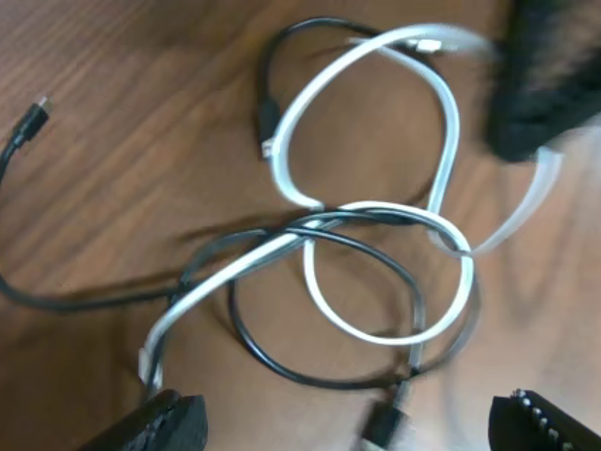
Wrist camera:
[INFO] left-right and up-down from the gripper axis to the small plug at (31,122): Left by 7.1 inches / up by 1.0 inches.
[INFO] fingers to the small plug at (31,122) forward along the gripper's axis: 7.5 inches.
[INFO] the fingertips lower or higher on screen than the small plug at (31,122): Lower.
